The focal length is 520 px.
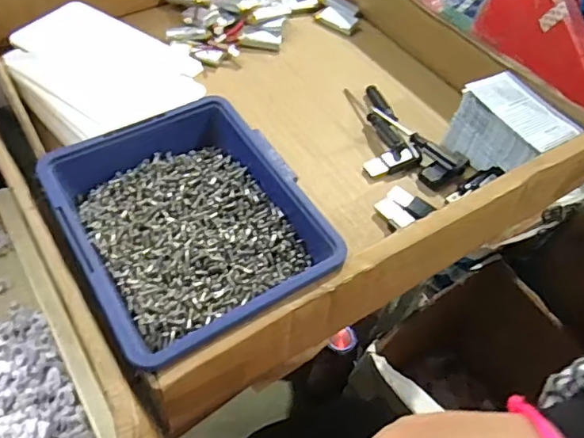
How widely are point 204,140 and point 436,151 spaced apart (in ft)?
0.56

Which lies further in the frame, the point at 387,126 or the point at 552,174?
the point at 387,126

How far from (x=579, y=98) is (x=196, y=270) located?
0.30m

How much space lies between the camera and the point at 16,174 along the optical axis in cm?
28.8

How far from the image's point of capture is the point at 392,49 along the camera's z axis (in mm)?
503

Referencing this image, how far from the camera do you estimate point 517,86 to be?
395 millimetres

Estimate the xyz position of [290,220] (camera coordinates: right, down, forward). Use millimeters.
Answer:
(-1, 1, 301)

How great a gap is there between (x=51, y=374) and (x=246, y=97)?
0.884 ft

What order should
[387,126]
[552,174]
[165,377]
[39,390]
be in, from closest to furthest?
[165,377]
[39,390]
[552,174]
[387,126]

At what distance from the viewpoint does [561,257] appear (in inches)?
32.60

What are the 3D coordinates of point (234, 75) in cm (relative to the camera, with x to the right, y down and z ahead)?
(-5.0, -12.6, 44.8)

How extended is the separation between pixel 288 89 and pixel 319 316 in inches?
9.25

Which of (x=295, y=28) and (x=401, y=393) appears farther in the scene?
(x=401, y=393)

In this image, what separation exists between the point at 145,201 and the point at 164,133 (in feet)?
0.14

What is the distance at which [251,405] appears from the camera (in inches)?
40.90

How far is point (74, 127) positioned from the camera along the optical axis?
341 millimetres

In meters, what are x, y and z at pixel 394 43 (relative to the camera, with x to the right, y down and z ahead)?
(0.098, -0.170, 0.500)

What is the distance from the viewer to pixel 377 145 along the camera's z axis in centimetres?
40.6

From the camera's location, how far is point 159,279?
0.28 metres

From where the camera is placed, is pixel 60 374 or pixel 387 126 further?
pixel 387 126

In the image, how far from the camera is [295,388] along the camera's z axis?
1042mm

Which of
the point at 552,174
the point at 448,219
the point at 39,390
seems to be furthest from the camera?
the point at 552,174

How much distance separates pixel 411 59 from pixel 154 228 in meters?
0.32
